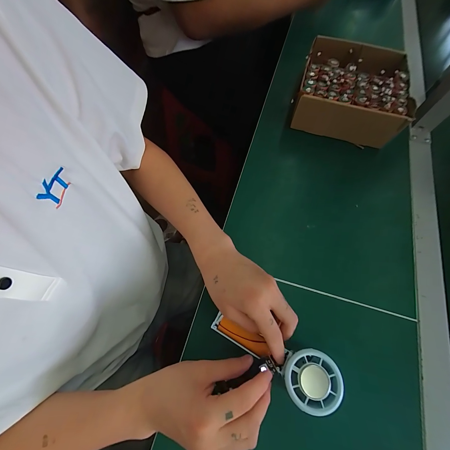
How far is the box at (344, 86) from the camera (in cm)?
43.8
